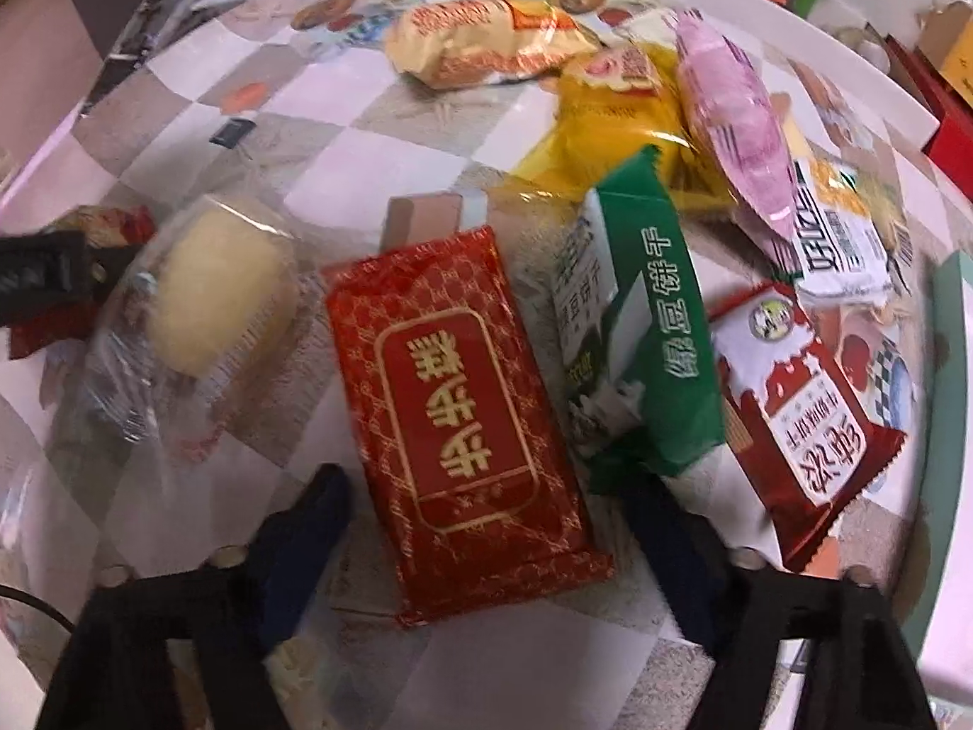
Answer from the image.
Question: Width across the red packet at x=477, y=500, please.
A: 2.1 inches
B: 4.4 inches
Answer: A

